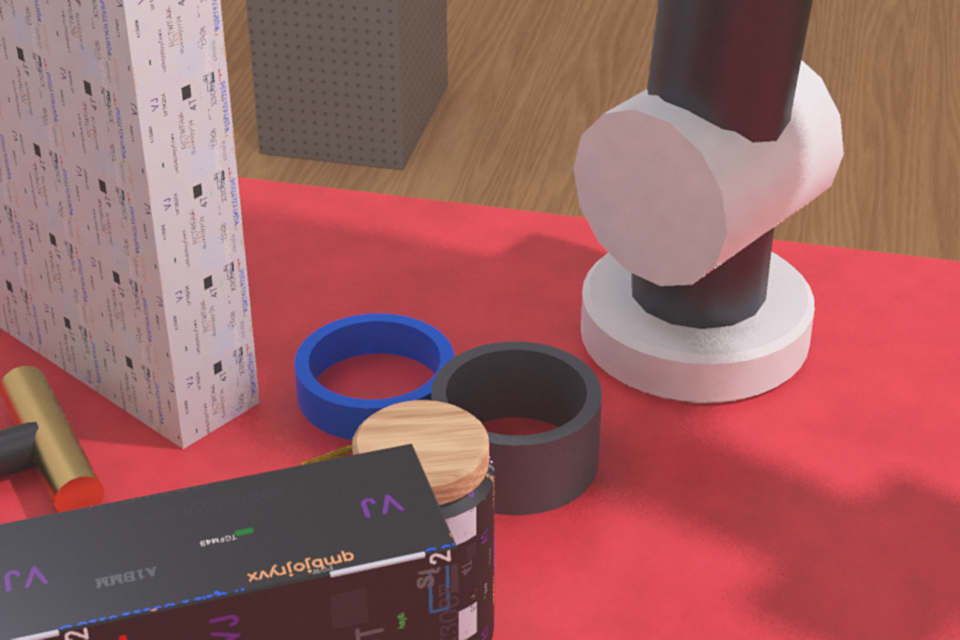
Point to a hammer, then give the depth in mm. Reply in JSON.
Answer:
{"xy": [45, 442], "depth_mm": 915}

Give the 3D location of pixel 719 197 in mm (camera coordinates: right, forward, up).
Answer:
(126, 894, 64)

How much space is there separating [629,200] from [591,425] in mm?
132

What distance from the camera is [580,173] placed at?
958 mm

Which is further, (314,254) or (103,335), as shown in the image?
(314,254)

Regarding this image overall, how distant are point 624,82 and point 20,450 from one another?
2.50m

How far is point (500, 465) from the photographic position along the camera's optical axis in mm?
885

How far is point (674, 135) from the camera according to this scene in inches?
35.30

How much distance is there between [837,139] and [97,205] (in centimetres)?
41.1

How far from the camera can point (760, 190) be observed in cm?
91.7

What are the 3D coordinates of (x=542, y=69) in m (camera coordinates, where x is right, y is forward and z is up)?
(0.123, 3.353, 0.494)

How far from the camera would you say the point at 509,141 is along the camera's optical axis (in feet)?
10.22

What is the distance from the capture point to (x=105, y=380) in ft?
3.21

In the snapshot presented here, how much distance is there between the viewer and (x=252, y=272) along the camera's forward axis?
109.6 centimetres

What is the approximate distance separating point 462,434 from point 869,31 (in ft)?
9.56

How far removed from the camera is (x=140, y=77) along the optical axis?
0.82 metres

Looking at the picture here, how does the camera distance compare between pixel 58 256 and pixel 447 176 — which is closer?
pixel 58 256

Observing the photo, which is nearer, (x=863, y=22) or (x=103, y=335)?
(x=103, y=335)
